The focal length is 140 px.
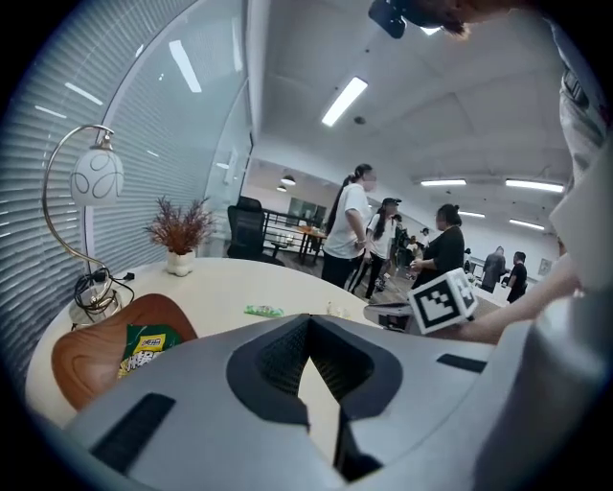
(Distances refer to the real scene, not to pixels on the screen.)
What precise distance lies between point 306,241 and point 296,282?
2675 mm

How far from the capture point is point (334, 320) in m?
0.09

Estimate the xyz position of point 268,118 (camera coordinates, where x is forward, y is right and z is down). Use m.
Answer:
(2.542, -0.868, -2.786)

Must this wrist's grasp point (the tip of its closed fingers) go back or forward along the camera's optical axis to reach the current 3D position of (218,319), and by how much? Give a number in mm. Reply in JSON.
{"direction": "forward", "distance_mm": 193}

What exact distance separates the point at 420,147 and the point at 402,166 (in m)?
0.96

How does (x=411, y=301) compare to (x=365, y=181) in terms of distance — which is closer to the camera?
(x=411, y=301)

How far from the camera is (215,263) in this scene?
58.3 centimetres

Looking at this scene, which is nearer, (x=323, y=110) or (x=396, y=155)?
(x=323, y=110)

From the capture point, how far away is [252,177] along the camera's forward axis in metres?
3.32

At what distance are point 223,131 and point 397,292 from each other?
12.537 feet

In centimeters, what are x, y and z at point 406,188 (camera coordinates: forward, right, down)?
(371.8, 297.7, -169.2)

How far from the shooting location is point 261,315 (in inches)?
14.35

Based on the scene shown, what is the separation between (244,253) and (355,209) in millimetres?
1234

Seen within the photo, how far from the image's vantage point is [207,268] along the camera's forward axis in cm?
52.2

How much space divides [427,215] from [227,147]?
5901 millimetres

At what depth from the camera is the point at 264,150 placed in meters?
2.81

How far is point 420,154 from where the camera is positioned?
2665mm

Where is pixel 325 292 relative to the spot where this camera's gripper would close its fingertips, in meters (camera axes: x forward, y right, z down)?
(0.473, 0.064, 0.150)

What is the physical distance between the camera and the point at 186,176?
2.454 feet

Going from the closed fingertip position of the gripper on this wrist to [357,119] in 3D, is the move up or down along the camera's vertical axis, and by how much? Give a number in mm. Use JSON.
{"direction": "up", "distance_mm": 2027}

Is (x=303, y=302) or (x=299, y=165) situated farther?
(x=299, y=165)

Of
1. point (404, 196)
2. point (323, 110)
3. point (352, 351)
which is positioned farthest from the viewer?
point (404, 196)

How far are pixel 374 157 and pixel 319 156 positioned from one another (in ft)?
4.97

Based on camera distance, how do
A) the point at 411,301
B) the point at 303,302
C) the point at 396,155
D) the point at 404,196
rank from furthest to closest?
the point at 404,196 > the point at 396,155 > the point at 303,302 > the point at 411,301

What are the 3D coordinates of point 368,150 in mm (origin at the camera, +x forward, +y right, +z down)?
(3178, 1549, -2427)

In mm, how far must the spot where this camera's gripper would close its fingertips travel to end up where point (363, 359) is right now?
57

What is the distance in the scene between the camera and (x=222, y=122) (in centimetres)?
94.9
